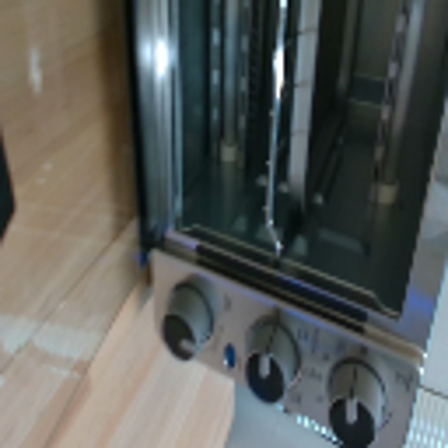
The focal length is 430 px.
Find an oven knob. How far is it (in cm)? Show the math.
Position in the image: (274, 362)
Edges: (250, 360), (299, 360)
Size in the image = 299 - 250 = 49 px
True size ≈ 3.4 cm
Depth = focal length · true size / size in the image = 430 · 3.4 / 49 = 29.8 cm
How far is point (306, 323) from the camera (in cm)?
29.6
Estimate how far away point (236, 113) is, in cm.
35.7
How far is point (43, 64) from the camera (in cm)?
22.5
